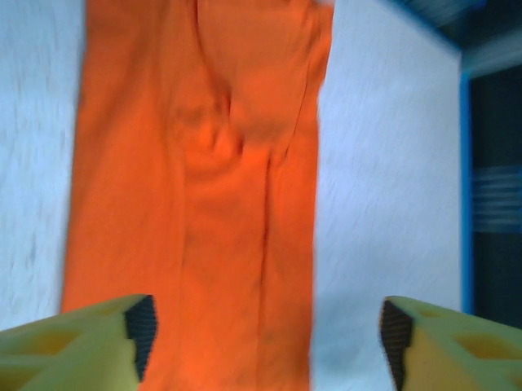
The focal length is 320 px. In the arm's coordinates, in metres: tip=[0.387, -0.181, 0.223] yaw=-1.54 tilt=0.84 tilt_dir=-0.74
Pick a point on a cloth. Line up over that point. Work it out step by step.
Cloth: at (194, 170)
Where the gripper would land: (110, 255)
Gap right in the image ≈ 0.070 m
Gap up in the image ≈ 0.077 m
Image right, in the arm's axes = (cos(yaw), sin(yaw)) = (cos(-1.54), sin(-1.54)) = (0.031, -1.000)
Image up, in the arm's axes = (-sin(yaw), cos(yaw)) = (1.000, 0.031)
Move = gap right × image right + gap up × image up = 0.070 × (0.031, -1.000) + 0.077 × (1.000, 0.031) = (0.079, -0.068) m
New position = tip + move = (0.387, -0.181) + (0.079, -0.068) = (0.466, -0.249) m
Length of the move = √(0.079² + (-0.068)²) = 0.104 m
Lined up before the move (within 0.02 m)? 0.104 ≥ 0.02, so no
